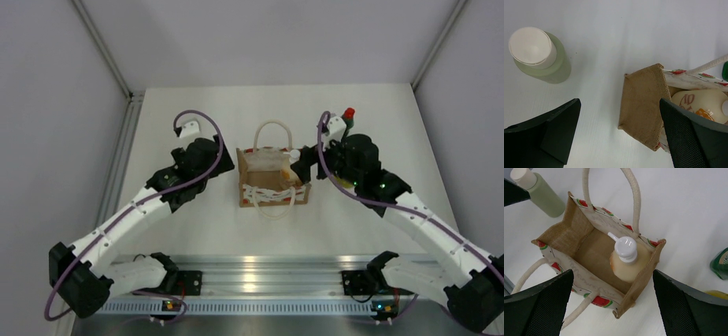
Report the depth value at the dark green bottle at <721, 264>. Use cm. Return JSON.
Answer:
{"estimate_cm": 27.9}
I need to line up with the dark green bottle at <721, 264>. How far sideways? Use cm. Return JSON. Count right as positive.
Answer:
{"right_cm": 22.1}
